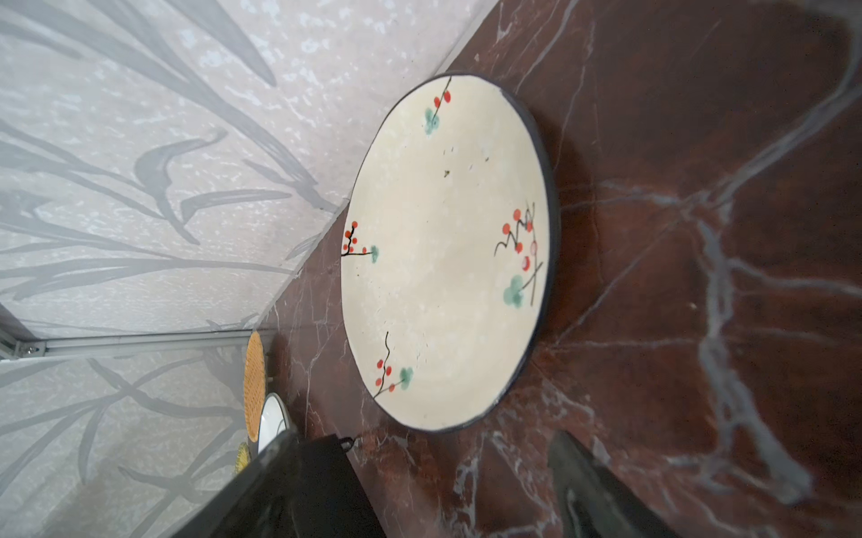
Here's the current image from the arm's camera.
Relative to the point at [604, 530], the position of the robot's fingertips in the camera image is higher.
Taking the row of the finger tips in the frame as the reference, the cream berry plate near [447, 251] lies above it.
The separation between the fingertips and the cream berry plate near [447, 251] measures 11.0 cm.
